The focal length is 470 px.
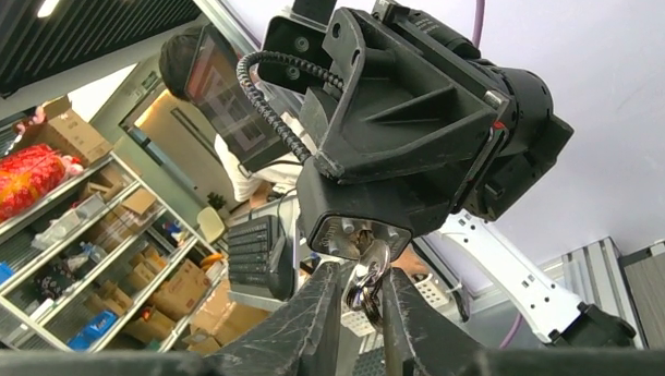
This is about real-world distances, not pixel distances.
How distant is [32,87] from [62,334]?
6.609ft

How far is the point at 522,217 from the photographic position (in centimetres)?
82.8

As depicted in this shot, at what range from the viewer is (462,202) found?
22.4 cm

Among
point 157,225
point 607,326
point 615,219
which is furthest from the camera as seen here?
point 157,225

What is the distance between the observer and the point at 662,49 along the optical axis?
2.068ft

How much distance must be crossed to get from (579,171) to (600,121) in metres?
0.091

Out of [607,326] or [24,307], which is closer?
[607,326]

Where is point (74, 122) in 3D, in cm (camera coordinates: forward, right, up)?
(401.8, -208.1, 52.4)

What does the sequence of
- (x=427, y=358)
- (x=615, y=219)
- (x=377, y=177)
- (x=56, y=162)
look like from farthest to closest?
(x=56, y=162) > (x=615, y=219) > (x=377, y=177) > (x=427, y=358)

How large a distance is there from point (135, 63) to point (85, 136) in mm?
1069

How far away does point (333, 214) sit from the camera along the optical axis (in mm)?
143

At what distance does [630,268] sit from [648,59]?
0.321m

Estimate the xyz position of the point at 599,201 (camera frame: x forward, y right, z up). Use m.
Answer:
(0.768, 0.456, -0.022)

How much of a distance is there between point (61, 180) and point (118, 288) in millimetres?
909

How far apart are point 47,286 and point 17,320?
0.342 meters

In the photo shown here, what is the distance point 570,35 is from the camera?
2.163 ft

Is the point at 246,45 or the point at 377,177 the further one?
the point at 246,45

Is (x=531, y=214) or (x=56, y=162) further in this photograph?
(x=56, y=162)

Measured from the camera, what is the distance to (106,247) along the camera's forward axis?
12.754 ft

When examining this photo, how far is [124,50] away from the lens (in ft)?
15.714

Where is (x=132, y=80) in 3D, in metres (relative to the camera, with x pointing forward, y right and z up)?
(5.516, -2.220, 1.198)

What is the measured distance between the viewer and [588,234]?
80.7 cm

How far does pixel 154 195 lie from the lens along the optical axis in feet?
13.852
